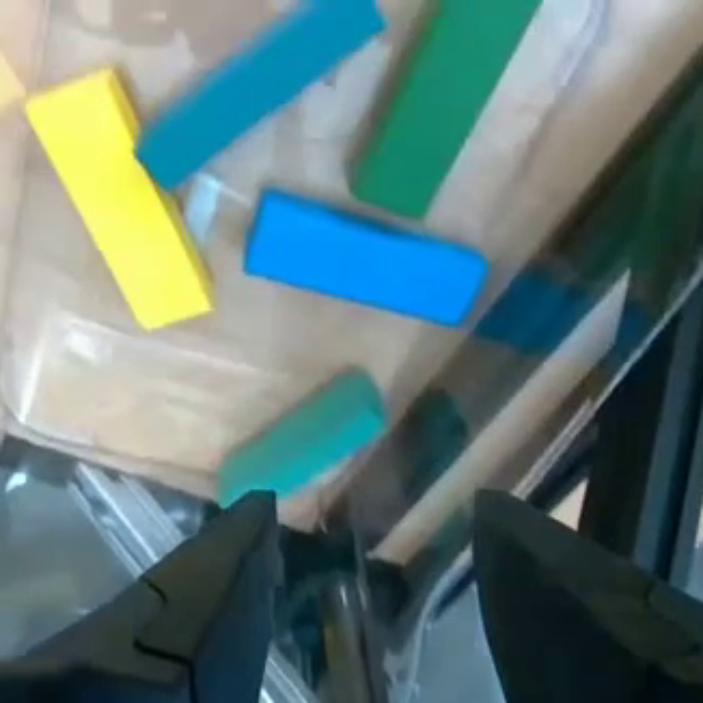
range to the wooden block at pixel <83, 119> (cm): 19.2
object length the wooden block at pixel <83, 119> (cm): 7.5
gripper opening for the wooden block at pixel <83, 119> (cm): 2.4
